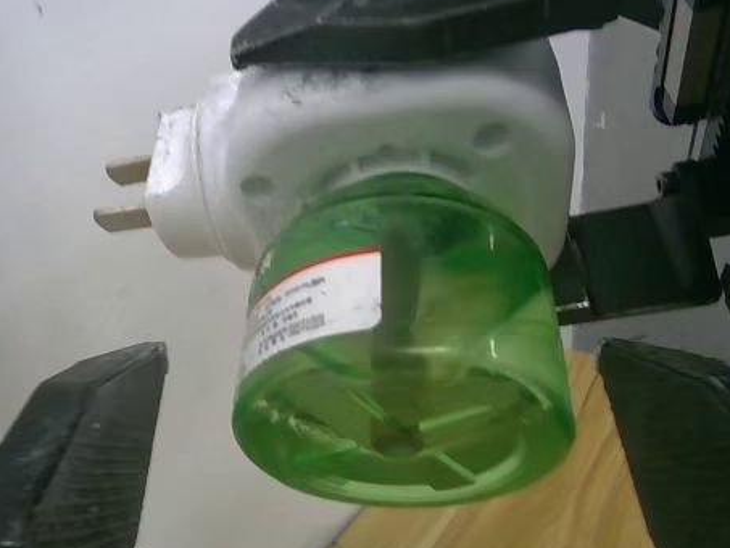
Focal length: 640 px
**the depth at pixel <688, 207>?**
That's 12.7 cm.

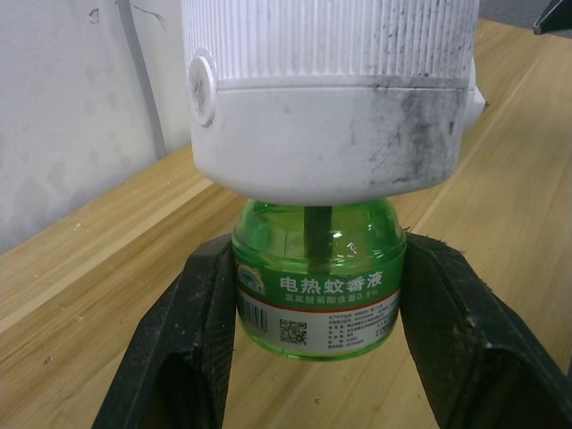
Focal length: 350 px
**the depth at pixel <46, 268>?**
That's 24.6 cm.

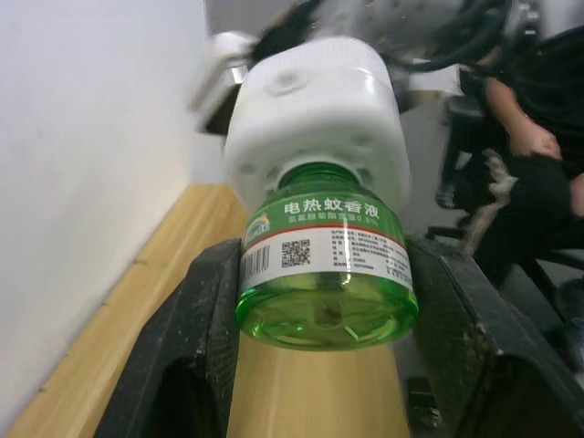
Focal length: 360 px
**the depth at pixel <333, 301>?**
That's 7.0 cm.

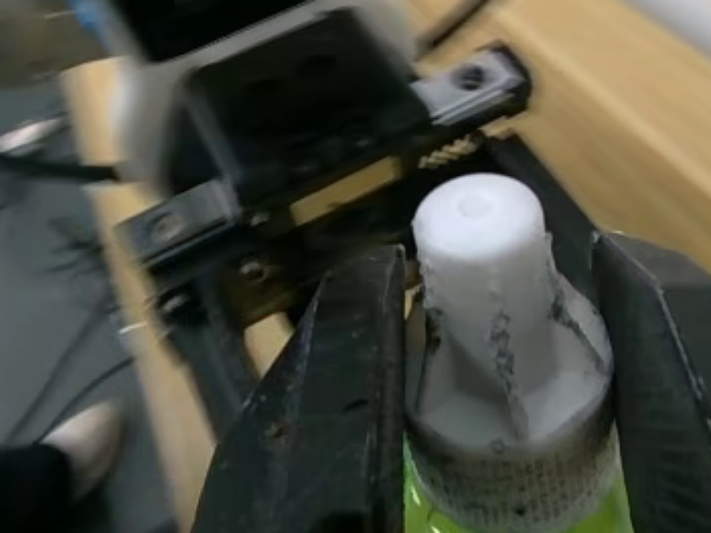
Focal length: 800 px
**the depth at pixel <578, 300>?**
That's 9.1 cm.

